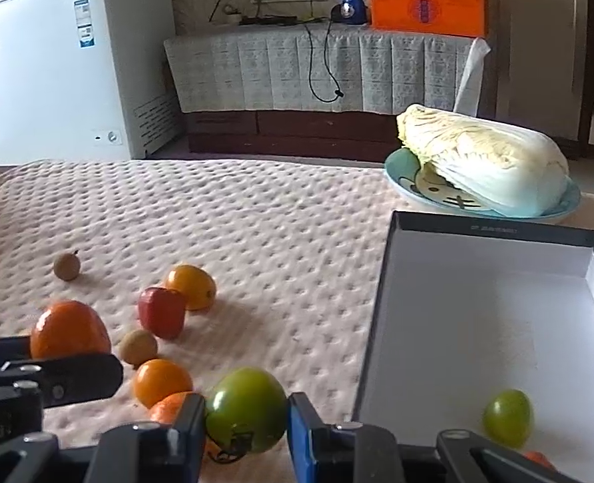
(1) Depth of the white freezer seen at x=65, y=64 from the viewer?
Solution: 173.0cm
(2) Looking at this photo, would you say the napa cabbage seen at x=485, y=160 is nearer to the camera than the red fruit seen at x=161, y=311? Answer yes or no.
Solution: no
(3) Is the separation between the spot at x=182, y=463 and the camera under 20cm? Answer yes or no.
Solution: yes
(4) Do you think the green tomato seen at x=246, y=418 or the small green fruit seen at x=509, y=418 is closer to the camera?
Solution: the green tomato
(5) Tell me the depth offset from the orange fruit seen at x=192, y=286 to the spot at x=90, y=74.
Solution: 140.1cm
